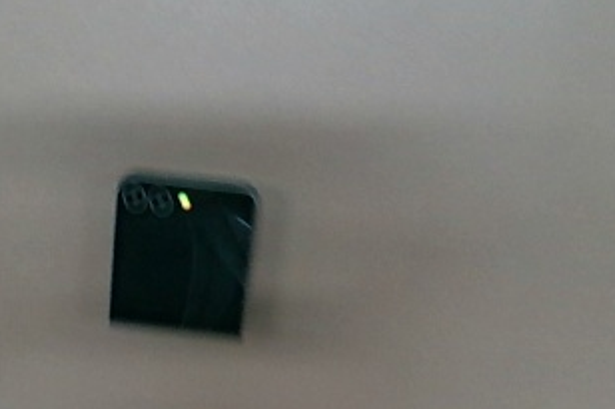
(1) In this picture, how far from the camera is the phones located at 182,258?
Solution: 39.5 centimeters
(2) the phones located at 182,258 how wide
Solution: 6.9 centimeters
